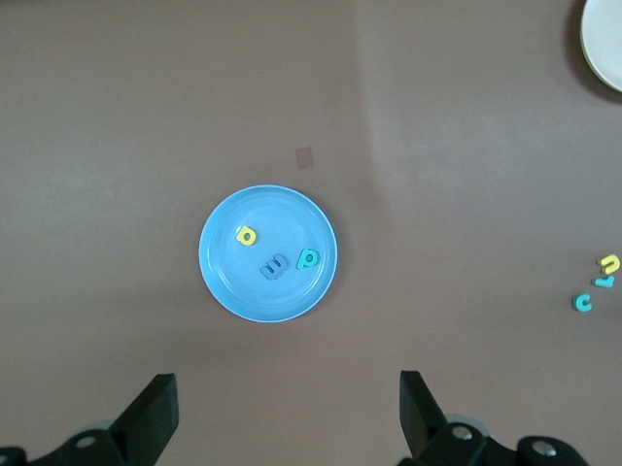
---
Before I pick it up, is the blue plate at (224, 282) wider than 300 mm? no
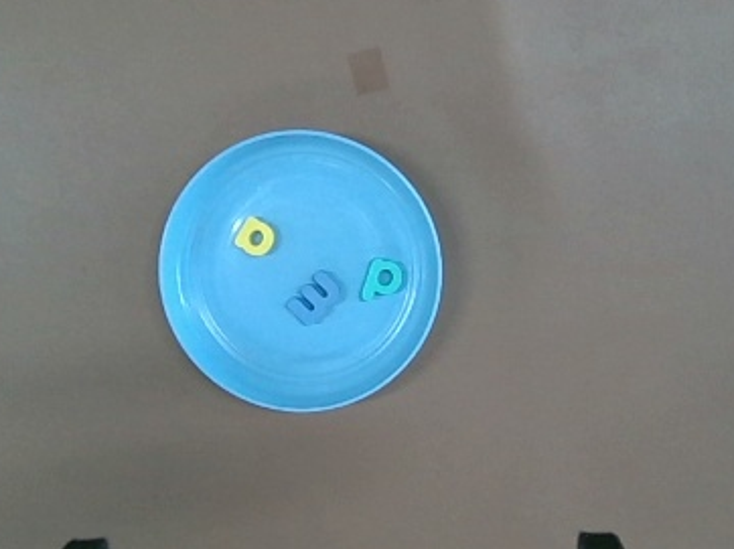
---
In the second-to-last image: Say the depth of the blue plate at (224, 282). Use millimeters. 555 mm
